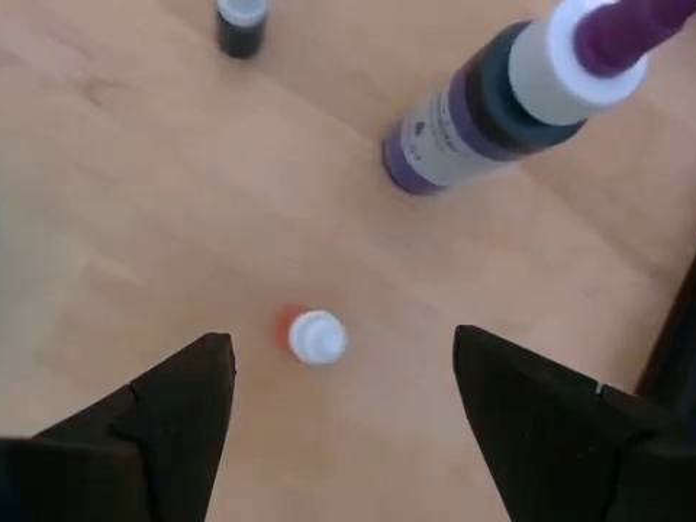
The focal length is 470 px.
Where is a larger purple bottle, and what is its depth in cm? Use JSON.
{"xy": [516, 94], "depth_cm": 11.6}
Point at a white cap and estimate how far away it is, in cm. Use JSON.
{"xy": [313, 337], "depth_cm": 16.7}
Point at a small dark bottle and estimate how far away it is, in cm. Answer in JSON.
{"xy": [242, 26], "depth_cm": 16.8}
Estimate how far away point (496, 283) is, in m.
0.201
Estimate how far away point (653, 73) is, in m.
0.219
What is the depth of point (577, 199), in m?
0.209
